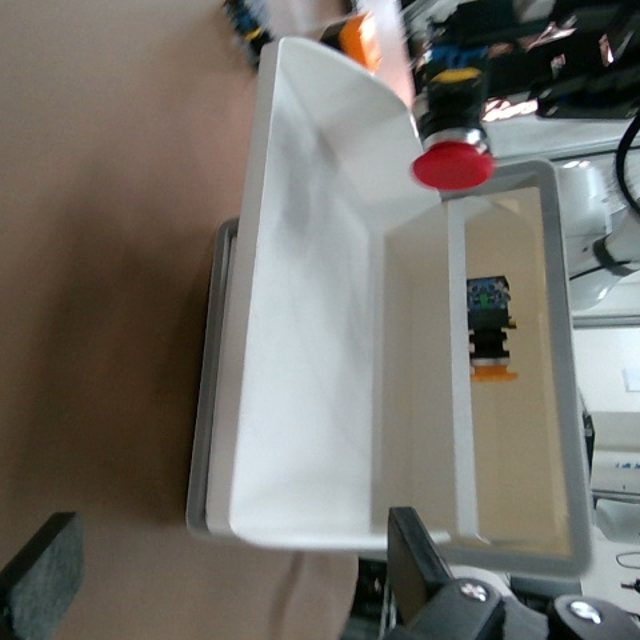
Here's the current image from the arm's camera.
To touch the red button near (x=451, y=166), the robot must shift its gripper 109 millimetres right, 139 millimetres up and 131 millimetres forward.
